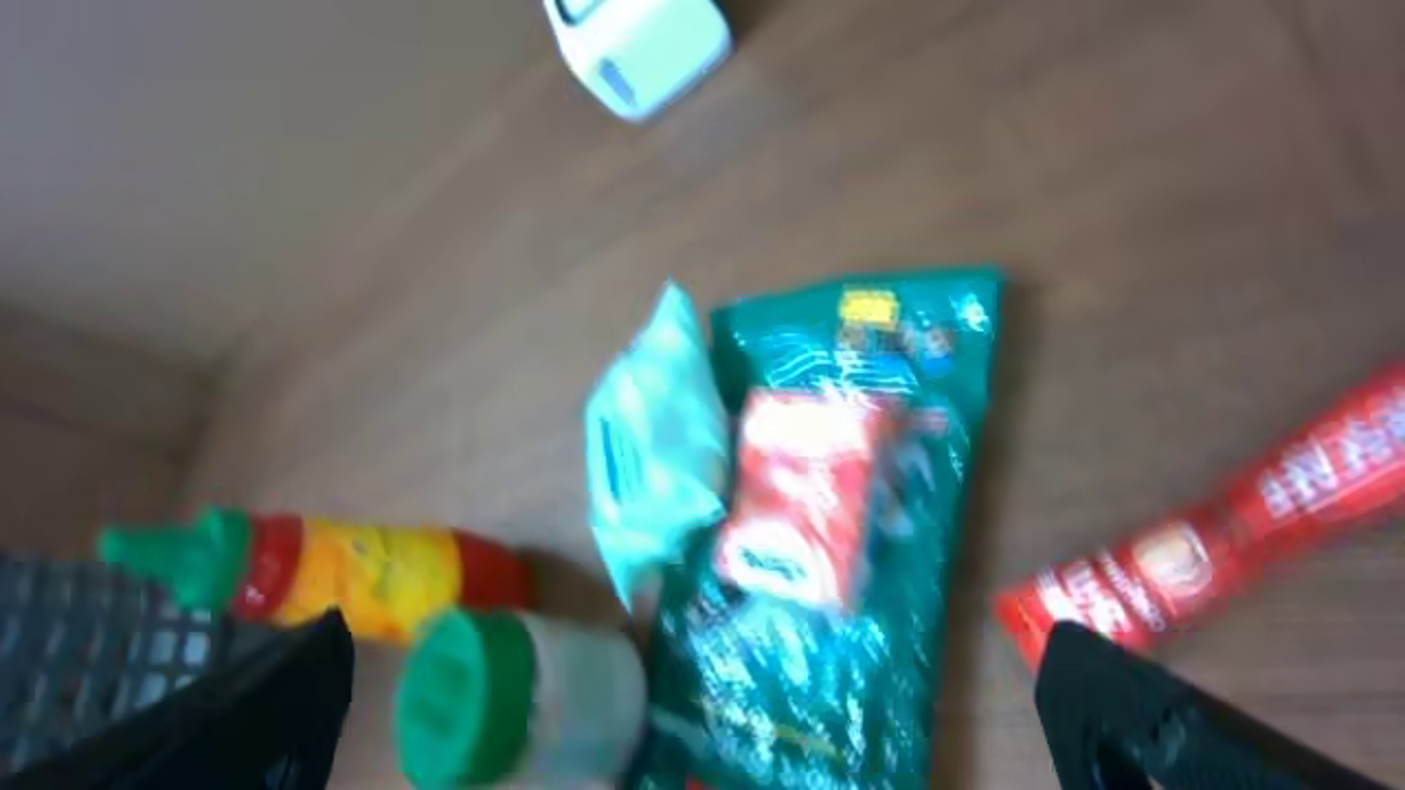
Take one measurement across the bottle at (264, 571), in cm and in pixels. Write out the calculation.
True size ≈ 17.9 cm
Edge pixels: (102, 556), (533, 597)
Size in pixels = √((533 - 102)² + (597 - 556)²) = 433 px
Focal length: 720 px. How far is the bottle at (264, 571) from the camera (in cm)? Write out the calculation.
Depth = focal length · true size / size in pixels = 720 · 17.9 / 433 = 29.8 cm
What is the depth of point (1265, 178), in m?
0.220
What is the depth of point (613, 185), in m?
0.458
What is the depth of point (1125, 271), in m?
0.238
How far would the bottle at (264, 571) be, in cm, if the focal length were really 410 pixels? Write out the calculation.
Depth = focal length · true size / size in pixels = 410 · 17.9 / 433 = 16.9 cm
